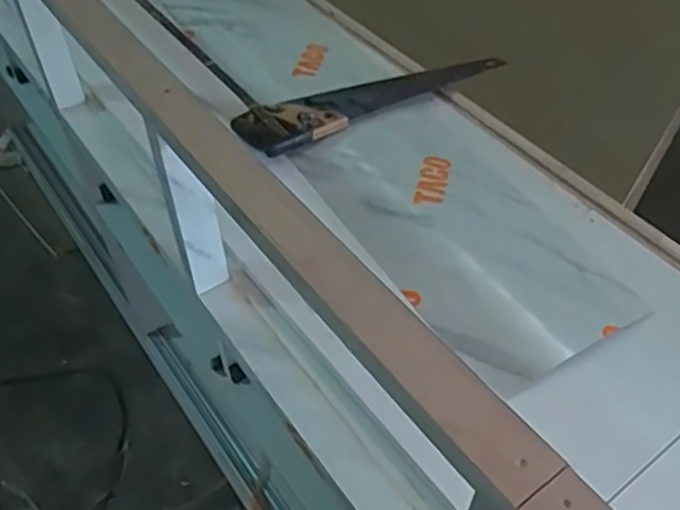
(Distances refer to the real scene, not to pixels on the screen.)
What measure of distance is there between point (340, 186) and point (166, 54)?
1.592ft

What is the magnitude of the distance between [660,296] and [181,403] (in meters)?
1.159

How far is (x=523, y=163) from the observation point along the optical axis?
41.71 inches

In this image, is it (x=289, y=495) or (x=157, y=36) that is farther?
(x=289, y=495)

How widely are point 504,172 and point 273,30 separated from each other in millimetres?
598

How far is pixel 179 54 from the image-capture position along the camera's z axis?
1270mm

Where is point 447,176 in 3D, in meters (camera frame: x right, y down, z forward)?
(0.167, -0.121, 1.027)

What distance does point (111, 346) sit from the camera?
1780 mm

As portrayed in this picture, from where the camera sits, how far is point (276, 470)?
1.397m

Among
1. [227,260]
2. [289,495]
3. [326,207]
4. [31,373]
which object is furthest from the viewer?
[31,373]

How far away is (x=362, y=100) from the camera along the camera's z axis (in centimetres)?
117.7

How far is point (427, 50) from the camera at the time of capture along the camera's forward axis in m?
2.233

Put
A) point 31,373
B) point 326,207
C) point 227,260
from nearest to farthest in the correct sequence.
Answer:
point 227,260 → point 326,207 → point 31,373

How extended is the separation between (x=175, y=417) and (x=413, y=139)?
0.954m

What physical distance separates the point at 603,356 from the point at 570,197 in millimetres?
306

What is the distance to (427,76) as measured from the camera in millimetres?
1262

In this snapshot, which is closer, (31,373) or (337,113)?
(337,113)

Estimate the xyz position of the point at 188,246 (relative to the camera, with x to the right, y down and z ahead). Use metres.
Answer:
(-0.184, -0.011, 0.822)

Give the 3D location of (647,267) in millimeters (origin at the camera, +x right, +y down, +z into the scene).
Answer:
(425, 17, 905)

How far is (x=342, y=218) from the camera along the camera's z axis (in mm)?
1007

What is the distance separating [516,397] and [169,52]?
900 mm

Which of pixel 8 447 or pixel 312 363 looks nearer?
pixel 312 363

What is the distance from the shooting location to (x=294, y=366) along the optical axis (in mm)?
829
